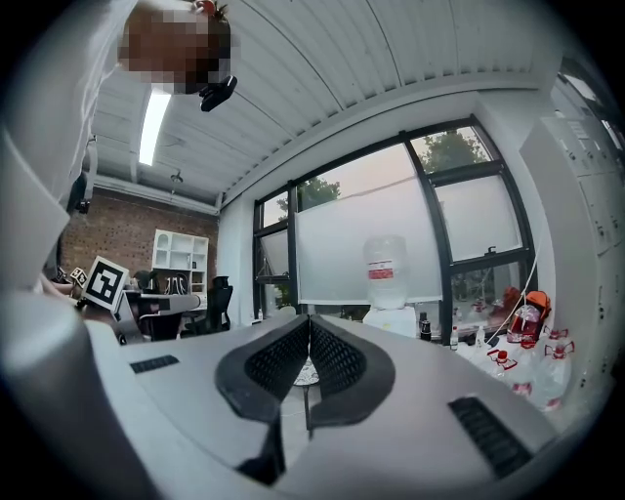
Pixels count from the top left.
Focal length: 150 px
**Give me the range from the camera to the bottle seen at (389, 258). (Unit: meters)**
0.780 m

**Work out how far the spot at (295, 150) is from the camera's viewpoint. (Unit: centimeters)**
163.9 cm

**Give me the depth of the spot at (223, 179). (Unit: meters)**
2.161 m

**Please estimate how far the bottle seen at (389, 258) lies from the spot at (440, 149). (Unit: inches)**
56.9 in

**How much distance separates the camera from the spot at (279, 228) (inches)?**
82.9 in

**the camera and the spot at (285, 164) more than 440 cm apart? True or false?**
False

